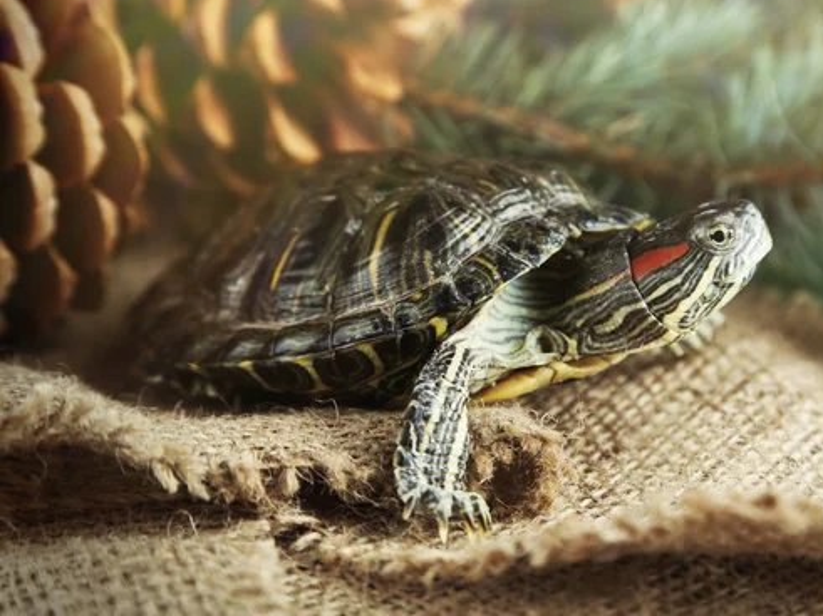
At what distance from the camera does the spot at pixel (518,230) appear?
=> 10.4 inches
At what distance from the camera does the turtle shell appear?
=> 10.6 inches
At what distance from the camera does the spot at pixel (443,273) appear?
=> 10.2 inches
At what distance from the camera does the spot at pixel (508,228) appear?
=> 10.4 inches
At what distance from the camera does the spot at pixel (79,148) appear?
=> 10.4 inches
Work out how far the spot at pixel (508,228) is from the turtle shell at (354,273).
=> 1.5 inches
